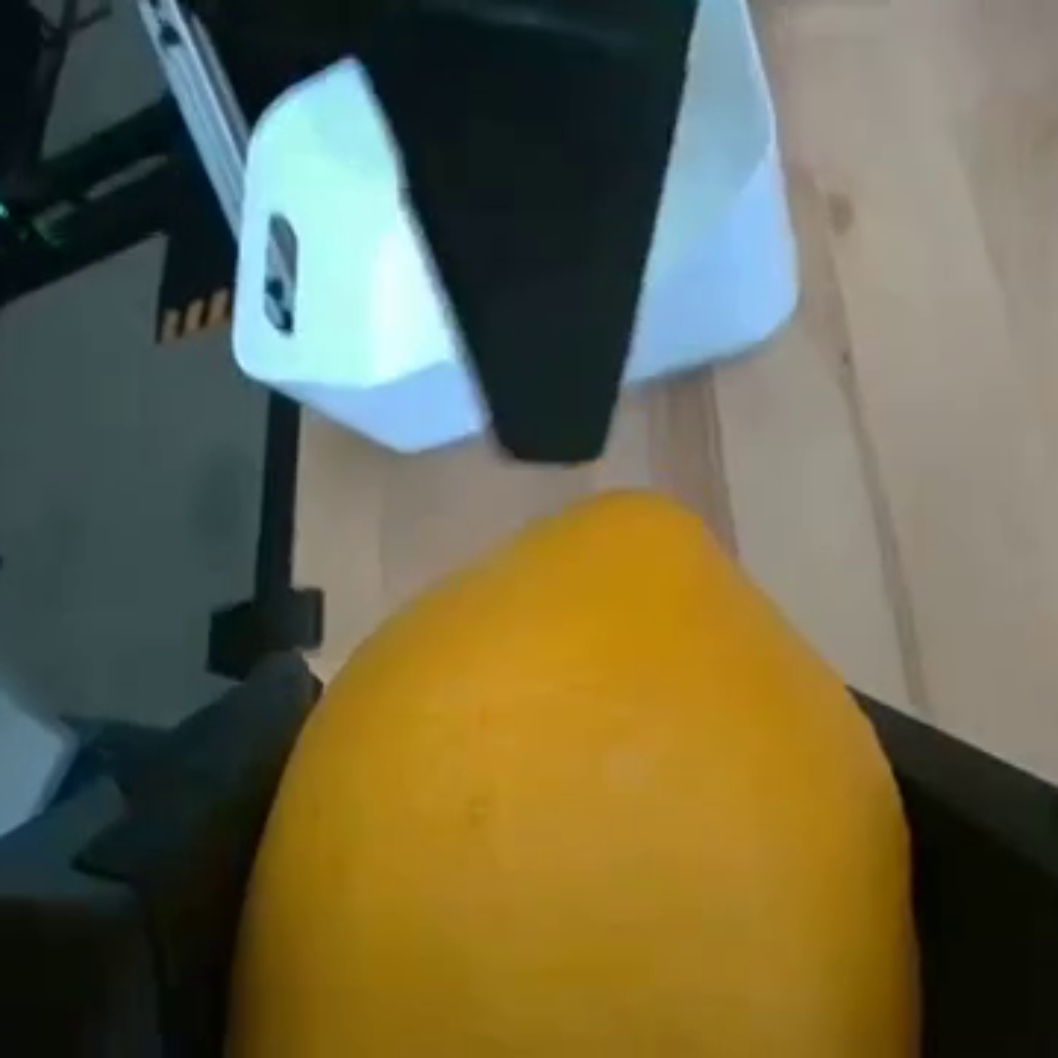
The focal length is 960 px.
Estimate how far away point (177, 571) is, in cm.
176.1
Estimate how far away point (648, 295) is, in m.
0.30
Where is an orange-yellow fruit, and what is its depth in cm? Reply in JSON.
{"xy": [580, 871], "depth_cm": 5.8}
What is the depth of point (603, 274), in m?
0.11
